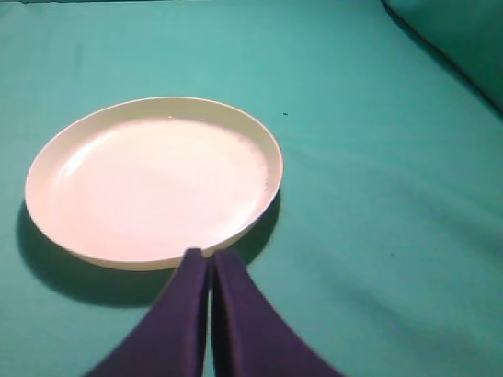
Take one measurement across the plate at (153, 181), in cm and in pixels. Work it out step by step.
True span ≈ 18.2 cm
Edges: (25, 201), (283, 166)
Span in pixels = √((283 - 25)² + (201 - 166)²) = 260 px
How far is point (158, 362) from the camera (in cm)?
6.7
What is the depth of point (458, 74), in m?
0.457
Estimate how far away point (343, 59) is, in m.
0.496
